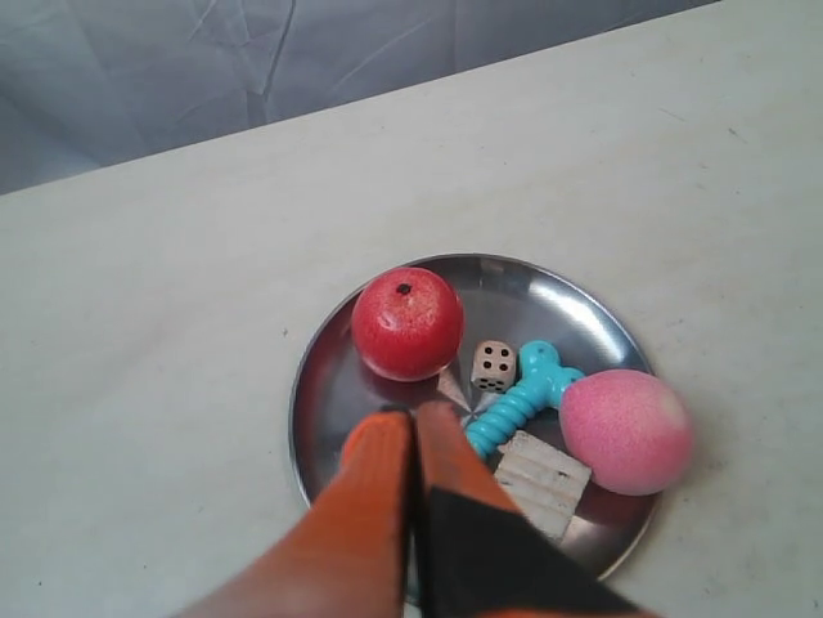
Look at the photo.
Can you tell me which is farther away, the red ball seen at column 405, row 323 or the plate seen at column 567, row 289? The plate
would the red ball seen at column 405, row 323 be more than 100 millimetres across No
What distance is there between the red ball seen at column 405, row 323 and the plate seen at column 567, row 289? 15.1 centimetres
